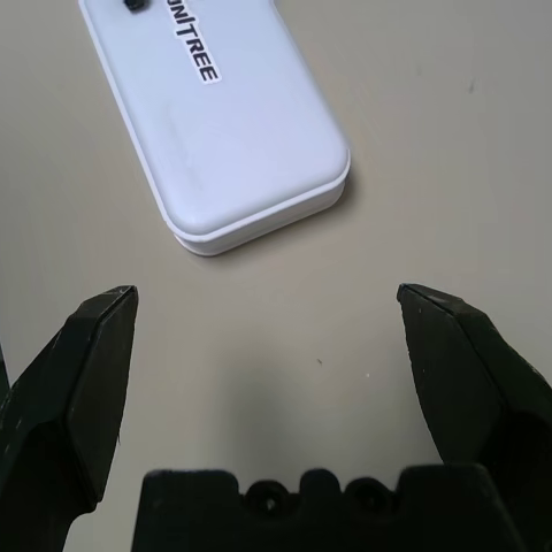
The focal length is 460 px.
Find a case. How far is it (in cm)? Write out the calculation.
Position in the image: (219, 114)
Edge pixels: (130, 134), (304, 65)
Apparent span = sqrt((304 - 130)^2 + (134 - 65)^2) = 187 px
Real span ≈ 8.9 cm
Depth = focal length * real span / apparent span = 460 * 8.9 / 187 = 21.9 cm
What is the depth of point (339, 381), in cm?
18.8
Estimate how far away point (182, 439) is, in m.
0.19
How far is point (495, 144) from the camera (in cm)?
20.9
